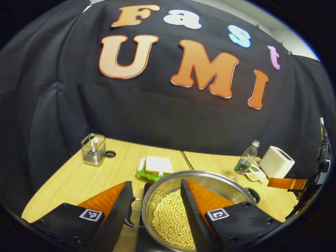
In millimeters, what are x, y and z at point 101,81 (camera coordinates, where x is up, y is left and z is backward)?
(265, 334, -523)

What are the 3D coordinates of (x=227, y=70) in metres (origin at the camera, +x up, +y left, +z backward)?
(0.331, -0.325, -0.537)

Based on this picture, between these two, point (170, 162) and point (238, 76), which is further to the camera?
point (238, 76)

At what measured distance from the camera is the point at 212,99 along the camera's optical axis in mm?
596

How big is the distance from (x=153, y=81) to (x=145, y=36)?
0.284 metres

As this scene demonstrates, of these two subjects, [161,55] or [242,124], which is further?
[242,124]

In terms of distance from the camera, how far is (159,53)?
0.486 metres

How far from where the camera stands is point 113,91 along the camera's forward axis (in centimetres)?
54.6

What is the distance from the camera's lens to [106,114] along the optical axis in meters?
0.584

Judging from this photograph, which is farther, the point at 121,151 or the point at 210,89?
the point at 210,89

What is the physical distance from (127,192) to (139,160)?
0.374 meters

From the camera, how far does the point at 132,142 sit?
653 millimetres

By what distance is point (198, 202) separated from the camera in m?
0.088

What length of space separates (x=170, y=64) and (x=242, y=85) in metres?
0.427

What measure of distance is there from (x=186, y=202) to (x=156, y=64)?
584mm

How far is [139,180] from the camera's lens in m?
0.351

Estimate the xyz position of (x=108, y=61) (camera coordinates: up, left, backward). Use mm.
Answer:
(368, 285, -483)

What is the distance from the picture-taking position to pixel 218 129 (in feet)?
2.192

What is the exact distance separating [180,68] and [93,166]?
0.593m

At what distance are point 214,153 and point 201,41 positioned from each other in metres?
0.747

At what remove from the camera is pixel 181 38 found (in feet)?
1.510
